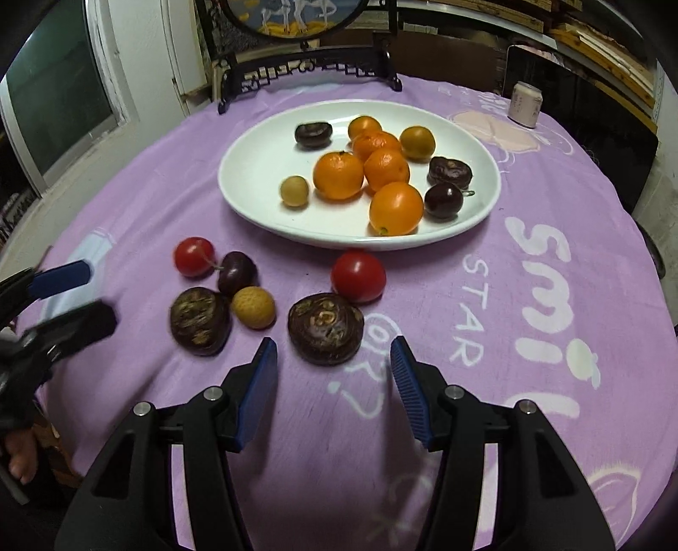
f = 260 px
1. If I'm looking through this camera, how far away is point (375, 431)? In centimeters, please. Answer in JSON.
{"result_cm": 11.4}
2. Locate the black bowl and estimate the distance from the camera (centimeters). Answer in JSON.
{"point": null, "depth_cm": null}
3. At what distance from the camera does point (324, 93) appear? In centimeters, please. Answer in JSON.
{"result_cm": 42.6}
